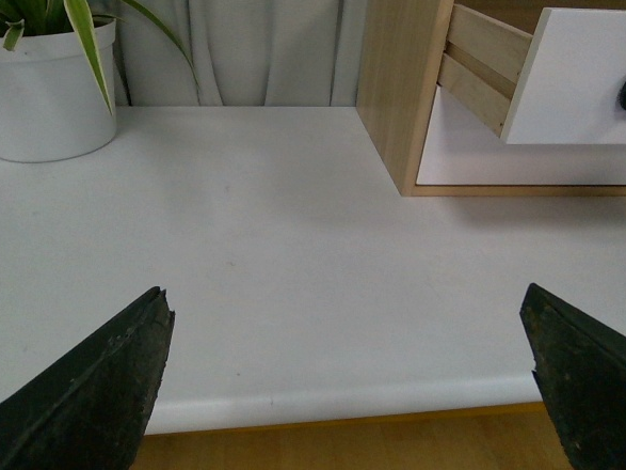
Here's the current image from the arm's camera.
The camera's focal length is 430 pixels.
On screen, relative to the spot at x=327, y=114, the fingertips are lower.
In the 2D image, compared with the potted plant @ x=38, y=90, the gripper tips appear lower.
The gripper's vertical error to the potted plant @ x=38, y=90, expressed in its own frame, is 1.2 in down.
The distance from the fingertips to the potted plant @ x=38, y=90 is 17.4 in.
